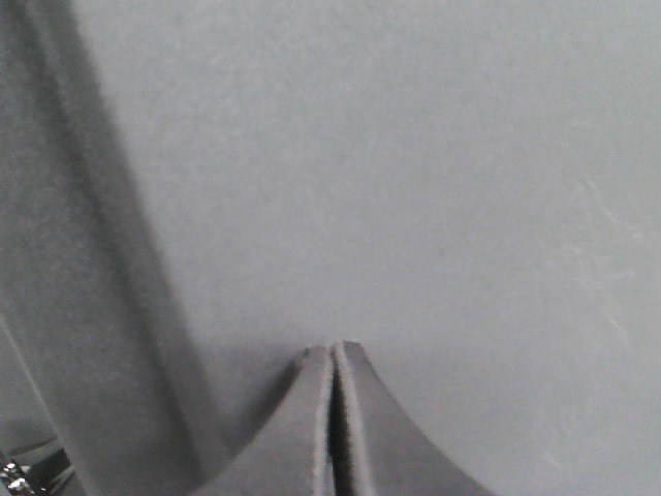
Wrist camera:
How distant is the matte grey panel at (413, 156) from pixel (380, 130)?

1.0 centimeters

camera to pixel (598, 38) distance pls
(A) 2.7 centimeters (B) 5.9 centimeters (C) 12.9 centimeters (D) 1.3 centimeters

(C) 12.9 centimeters

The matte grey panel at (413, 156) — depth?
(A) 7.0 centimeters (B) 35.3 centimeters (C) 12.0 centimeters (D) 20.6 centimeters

(C) 12.0 centimeters

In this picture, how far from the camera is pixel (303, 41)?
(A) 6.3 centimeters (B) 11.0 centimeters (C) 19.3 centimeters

(B) 11.0 centimeters

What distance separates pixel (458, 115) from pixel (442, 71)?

1.1 centimeters

